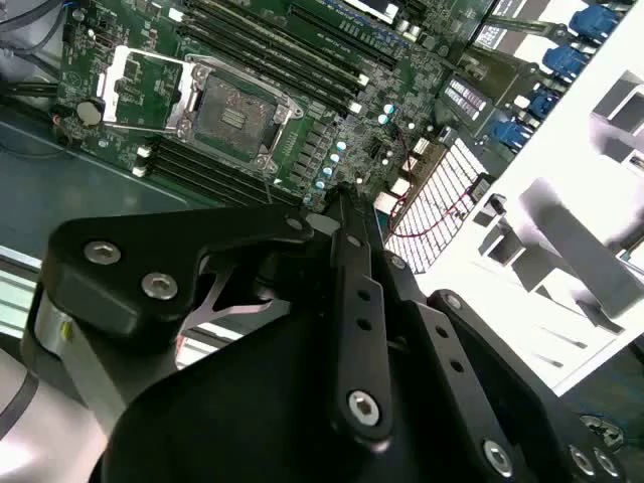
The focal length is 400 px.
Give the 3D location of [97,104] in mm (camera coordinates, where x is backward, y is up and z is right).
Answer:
(-336, 114, -190)

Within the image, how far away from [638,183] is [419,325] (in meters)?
0.397

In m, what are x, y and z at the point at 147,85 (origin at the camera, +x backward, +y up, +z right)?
(-0.328, 0.127, -0.144)

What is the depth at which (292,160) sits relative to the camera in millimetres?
358

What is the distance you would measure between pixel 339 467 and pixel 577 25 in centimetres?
23.2

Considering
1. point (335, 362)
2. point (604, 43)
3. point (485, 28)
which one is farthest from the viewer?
point (485, 28)

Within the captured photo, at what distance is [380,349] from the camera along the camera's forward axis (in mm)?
80

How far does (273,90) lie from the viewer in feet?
1.067

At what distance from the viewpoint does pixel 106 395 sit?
0.223 feet

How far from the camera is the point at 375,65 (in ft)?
1.026

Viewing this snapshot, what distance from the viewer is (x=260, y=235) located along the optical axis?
0.104 m

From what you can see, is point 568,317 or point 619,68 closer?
point 619,68

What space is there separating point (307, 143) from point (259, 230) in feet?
0.829

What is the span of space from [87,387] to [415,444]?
0.199 feet

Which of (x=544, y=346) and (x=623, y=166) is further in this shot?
(x=544, y=346)

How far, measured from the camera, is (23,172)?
32.0 centimetres

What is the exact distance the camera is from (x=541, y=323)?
0.476 m

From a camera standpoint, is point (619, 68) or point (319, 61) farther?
point (319, 61)

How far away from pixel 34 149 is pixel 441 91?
0.346 meters

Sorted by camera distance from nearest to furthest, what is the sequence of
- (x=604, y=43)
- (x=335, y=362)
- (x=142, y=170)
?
(x=335, y=362) → (x=604, y=43) → (x=142, y=170)

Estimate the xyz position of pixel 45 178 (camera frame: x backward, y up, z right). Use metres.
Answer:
(-0.325, 0.049, -0.226)

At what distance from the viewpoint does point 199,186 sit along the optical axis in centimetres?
37.2

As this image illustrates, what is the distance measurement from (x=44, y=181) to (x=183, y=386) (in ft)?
1.117
